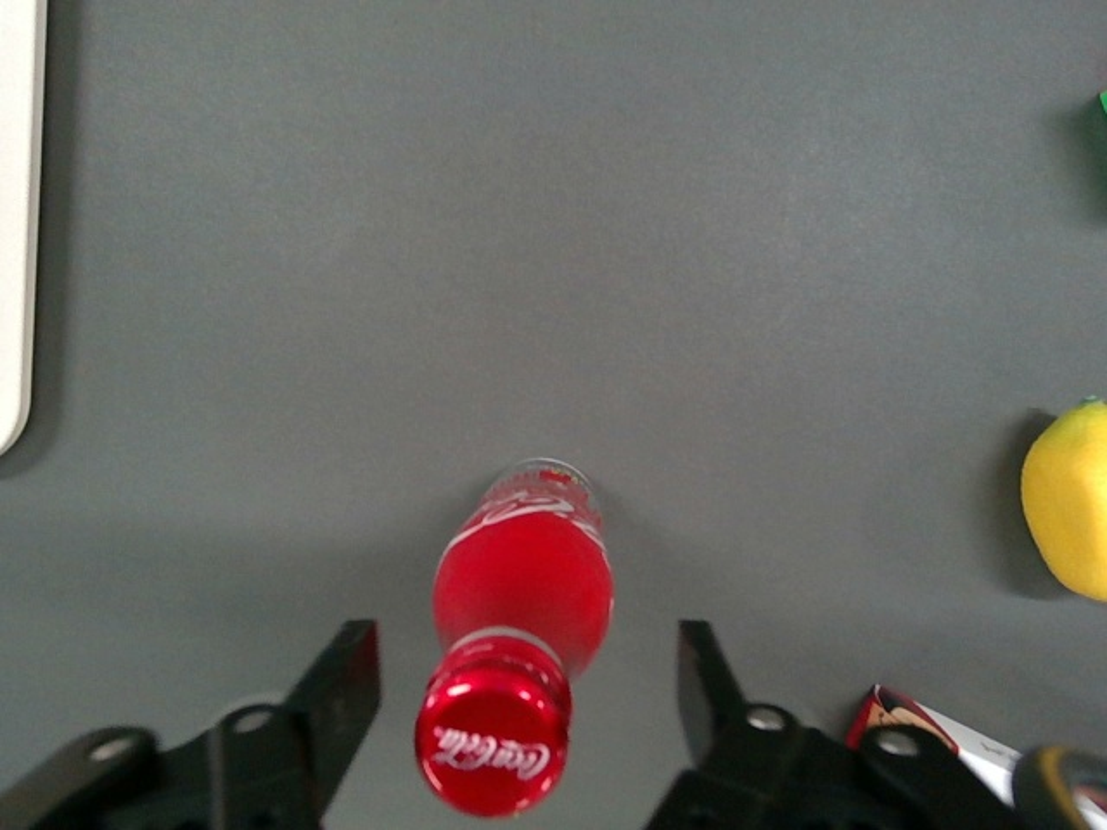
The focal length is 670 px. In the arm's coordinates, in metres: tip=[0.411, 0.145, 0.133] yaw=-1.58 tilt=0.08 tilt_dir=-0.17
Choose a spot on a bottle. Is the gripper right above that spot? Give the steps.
Bottle: pixel (521, 590)
Spot straight below the gripper: (519, 644)
Error right in the picture ≈ 0.001 m
Error up in the picture ≈ 0.010 m
Picture right, in the arm's axes = (cos(yaw), sin(yaw)) = (cos(-1.58), sin(-1.58)) = (-0.009, -1.000)
Picture up, in the arm's axes = (-sin(yaw), cos(yaw)) = (1.000, -0.009)
Move = error right × picture right + error up × picture up = 0.001 × (-0.009, -1.000) + 0.010 × (1.000, -0.009) = (0.010, -0.001) m
New position = tip + move = (0.411, 0.145) + (0.010, -0.001) = (0.421, 0.144) m
Distance to move = √(0.010² + (-0.001)²) = 0.010 m
Lined up (within 0.02 m)? 0.010 < 0.02, so yes
